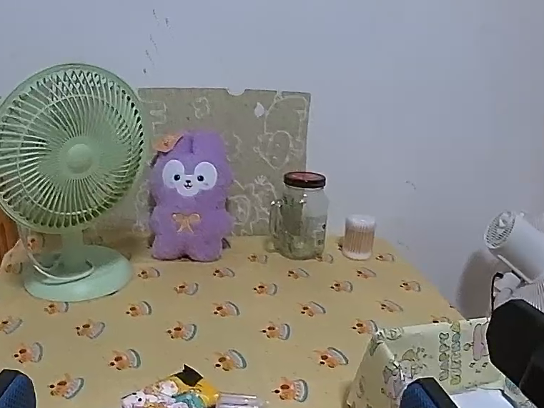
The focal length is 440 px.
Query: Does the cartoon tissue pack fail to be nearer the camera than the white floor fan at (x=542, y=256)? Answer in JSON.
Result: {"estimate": "no"}
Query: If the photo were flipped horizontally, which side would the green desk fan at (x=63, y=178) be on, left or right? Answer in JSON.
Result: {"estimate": "right"}
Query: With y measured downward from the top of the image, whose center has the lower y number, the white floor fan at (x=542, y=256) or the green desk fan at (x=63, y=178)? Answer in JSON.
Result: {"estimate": "the green desk fan"}
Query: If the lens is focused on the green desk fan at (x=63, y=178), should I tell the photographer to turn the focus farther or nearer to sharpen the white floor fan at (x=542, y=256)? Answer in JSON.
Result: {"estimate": "farther"}
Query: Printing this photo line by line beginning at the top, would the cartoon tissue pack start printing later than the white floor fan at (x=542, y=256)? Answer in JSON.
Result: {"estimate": "yes"}
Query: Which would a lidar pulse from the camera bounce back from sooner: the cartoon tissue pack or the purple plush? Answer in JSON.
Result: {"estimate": "the cartoon tissue pack"}
